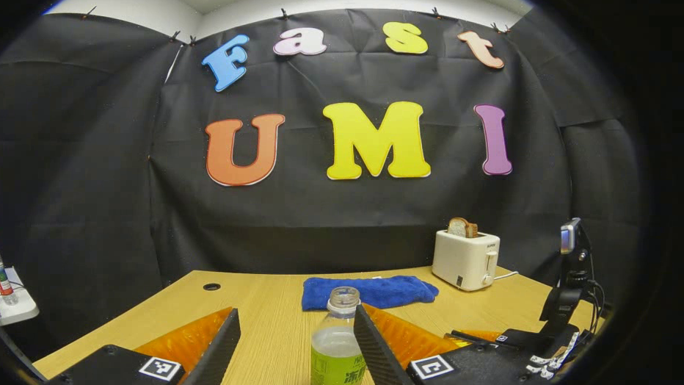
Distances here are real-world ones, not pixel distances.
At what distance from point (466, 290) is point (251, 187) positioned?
28.06 inches

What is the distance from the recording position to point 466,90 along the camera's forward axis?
724 mm

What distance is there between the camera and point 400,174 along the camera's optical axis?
2.265 feet

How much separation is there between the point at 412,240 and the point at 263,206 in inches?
18.78

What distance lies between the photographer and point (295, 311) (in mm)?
436

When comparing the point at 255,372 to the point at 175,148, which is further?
the point at 175,148

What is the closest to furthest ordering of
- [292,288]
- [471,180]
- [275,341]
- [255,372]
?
[255,372] < [275,341] < [292,288] < [471,180]

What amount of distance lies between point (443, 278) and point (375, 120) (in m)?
0.575

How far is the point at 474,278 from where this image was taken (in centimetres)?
49.9

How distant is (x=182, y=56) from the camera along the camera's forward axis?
696 mm

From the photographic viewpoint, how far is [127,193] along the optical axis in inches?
20.54

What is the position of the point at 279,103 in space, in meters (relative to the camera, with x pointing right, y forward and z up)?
(-0.195, 0.708, 0.341)

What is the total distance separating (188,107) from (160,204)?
16.85 inches

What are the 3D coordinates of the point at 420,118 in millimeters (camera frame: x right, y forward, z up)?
(266, 705, 275)

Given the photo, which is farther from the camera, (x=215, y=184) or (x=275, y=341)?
(x=215, y=184)

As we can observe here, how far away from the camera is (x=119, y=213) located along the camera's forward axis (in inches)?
19.02

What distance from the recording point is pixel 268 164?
68.0 centimetres

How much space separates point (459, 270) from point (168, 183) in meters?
0.963

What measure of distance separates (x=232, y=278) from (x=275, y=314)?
0.884 feet

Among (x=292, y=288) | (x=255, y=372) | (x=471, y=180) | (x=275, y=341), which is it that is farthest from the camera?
(x=471, y=180)

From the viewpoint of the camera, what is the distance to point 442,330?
1.132 ft

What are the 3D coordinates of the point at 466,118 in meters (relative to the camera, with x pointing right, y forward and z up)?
(0.464, 0.722, 0.307)

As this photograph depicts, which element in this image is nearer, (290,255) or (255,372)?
(255,372)
